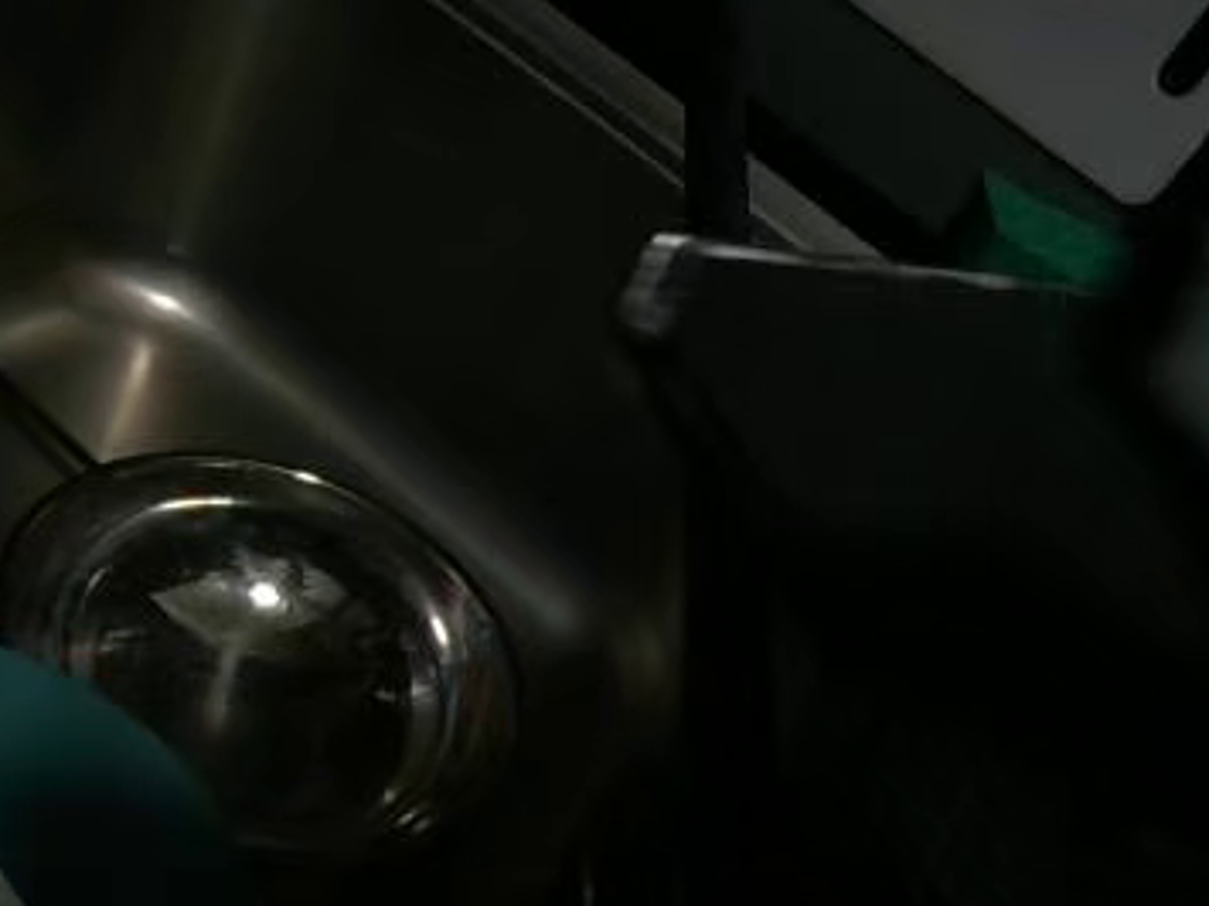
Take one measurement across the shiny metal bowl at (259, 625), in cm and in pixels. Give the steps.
Actual size ≈ 16.3 cm
Edge pixels: (83, 476), (466, 802)
Size in the image = √((466 − 83)² + (802 − 476)²) = 503 px
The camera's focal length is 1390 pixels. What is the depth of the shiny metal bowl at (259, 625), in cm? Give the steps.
Depth = focal length × actual size / size in the image = 1390 × 16.3 / 503 = 45.0 cm
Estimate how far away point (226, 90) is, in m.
0.522
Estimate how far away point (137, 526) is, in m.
0.450
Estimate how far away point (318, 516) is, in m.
0.477
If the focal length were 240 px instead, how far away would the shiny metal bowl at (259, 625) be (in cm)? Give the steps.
Depth = focal length × actual size / size in the image = 240 × 16.3 / 503 = 7.8 cm
